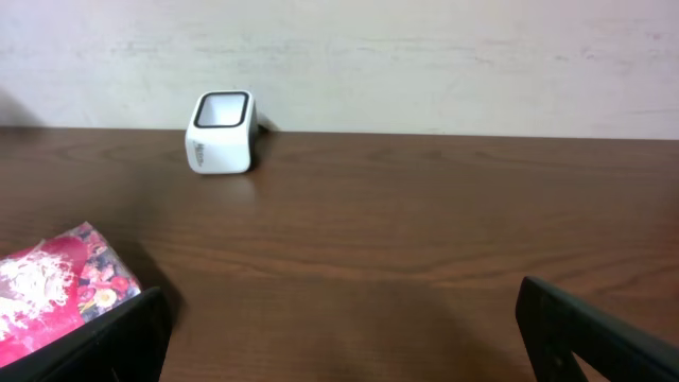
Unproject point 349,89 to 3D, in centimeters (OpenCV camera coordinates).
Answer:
(2.2, -16.5, 56.9)

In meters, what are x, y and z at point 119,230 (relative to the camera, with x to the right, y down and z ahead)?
(-0.247, 0.047, 0.388)

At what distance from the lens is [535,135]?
1.900 ft

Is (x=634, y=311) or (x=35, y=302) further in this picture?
(x=634, y=311)

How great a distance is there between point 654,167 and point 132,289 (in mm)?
658

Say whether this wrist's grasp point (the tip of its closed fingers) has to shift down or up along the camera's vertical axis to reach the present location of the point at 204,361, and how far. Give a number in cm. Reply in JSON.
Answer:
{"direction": "down", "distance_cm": 9.3}

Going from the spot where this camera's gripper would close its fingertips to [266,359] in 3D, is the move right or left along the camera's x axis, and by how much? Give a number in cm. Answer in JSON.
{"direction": "left", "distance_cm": 5.1}

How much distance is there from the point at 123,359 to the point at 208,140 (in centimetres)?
42.2

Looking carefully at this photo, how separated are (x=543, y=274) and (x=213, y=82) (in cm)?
55.1

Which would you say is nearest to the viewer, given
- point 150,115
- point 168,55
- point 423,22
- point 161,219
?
point 161,219

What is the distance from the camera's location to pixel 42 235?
15.11 inches

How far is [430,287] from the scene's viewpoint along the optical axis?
12.19 inches

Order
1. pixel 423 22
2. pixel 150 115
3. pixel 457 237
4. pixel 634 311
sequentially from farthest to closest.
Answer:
pixel 150 115 > pixel 423 22 > pixel 457 237 > pixel 634 311

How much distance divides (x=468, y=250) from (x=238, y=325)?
0.23 meters

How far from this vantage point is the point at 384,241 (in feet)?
1.19

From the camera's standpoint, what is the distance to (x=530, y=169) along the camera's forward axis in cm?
48.8

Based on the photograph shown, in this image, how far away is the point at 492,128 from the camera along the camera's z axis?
0.58 m

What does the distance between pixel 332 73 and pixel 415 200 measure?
0.26 metres

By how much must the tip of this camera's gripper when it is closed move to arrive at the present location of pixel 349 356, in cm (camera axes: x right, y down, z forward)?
(1.0, 8.9, 16.1)

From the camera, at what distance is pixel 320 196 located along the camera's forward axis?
1.443ft

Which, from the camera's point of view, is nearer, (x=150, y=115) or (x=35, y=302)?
(x=35, y=302)

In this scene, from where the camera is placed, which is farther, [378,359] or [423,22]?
[423,22]

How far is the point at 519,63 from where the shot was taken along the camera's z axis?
52.2cm

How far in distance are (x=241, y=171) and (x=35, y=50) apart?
45.3 cm

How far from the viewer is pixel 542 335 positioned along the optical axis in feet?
0.27

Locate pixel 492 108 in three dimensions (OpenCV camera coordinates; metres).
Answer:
(0.257, -0.133, 0.563)

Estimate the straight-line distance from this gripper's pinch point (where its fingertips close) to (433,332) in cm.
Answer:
20.7
